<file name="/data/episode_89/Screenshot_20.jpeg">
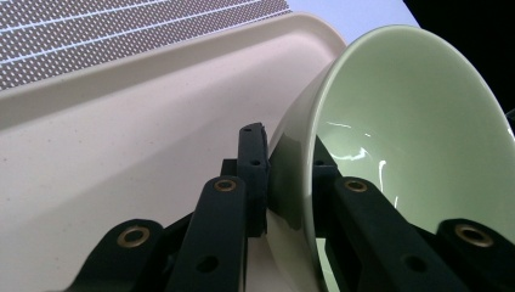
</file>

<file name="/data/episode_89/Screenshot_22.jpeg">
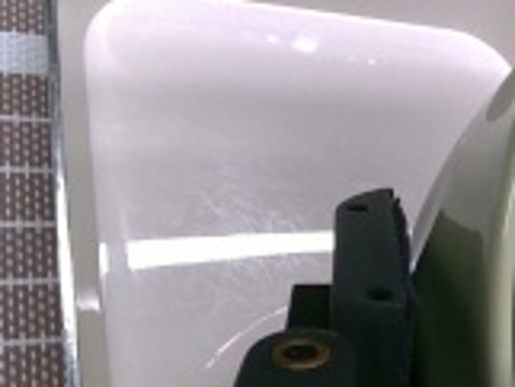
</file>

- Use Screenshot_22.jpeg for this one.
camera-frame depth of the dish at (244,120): 18.0 cm.
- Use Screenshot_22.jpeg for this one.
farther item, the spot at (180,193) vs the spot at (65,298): The spot at (180,193).
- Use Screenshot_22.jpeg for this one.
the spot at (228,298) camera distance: 15.8 cm.
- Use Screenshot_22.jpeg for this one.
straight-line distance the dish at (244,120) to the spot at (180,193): 2.7 cm.
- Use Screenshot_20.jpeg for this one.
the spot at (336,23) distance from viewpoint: 21.5 cm.
